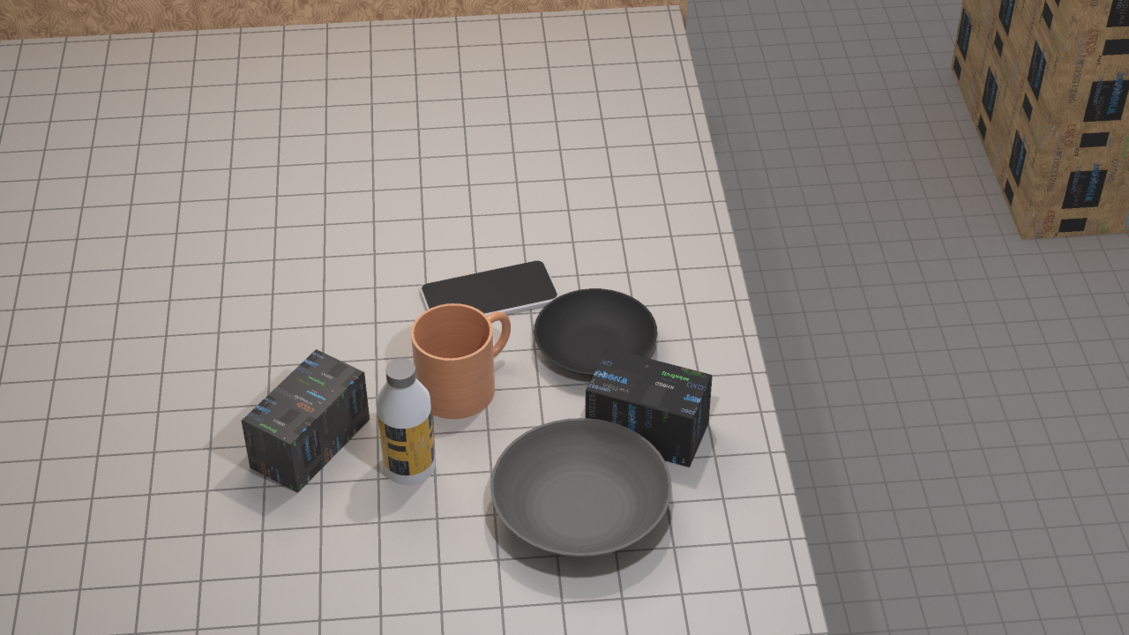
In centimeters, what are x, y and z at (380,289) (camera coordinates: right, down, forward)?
(-21.6, -3.3, 211.5)

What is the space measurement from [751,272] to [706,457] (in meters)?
1.407

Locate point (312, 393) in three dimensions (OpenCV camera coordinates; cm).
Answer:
(-26.4, 8.0, 188.9)

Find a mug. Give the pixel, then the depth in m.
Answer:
(461, 376), 1.921 m

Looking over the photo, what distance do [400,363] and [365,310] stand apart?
28.3 centimetres

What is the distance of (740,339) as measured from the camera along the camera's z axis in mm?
2052

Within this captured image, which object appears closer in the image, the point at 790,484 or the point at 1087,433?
the point at 790,484

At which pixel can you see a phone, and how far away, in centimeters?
(495, 289), 210.2 centimeters

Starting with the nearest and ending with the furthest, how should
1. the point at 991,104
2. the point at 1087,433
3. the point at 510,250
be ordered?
the point at 510,250, the point at 1087,433, the point at 991,104

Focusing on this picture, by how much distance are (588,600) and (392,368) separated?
11.94 inches

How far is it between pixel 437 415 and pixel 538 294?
0.216 m

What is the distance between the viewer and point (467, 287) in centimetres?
210.5

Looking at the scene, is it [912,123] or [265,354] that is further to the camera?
[912,123]

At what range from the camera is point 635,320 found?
2.055m

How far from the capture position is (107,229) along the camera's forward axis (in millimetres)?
2194

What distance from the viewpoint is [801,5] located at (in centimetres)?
392.1

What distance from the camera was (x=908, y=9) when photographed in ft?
12.829

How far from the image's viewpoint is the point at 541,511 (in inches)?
73.41

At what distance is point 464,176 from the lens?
226.5 cm
